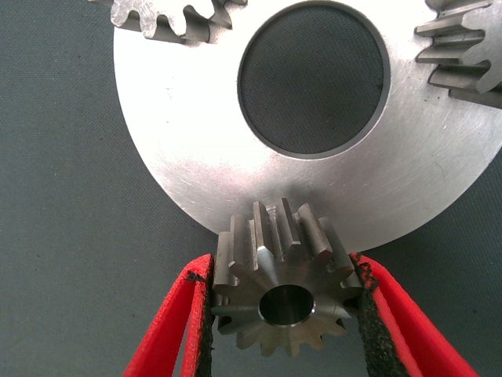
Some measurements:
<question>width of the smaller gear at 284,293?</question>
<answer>0.039 m</answer>
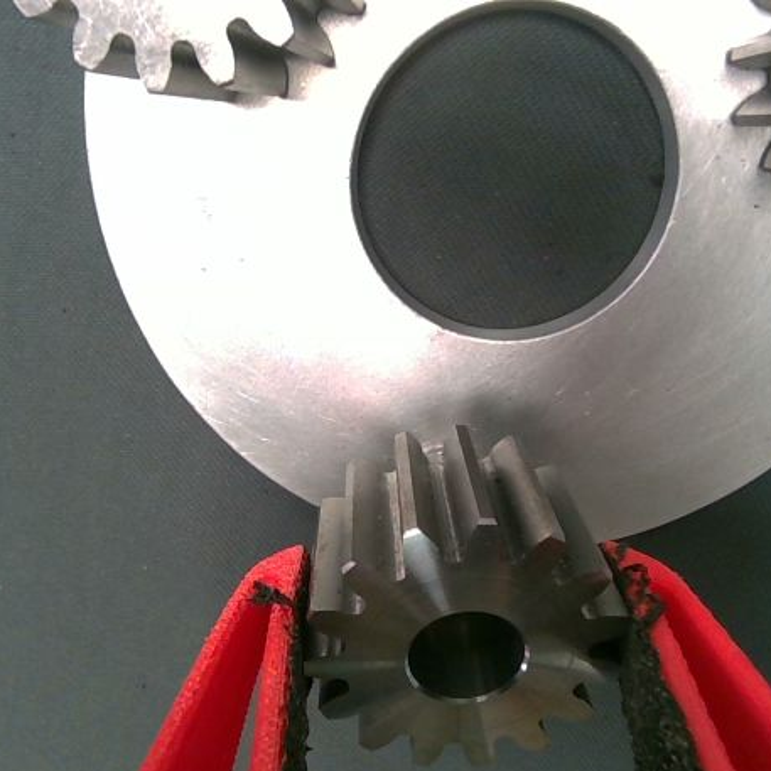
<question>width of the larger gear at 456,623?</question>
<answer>0.039 m</answer>
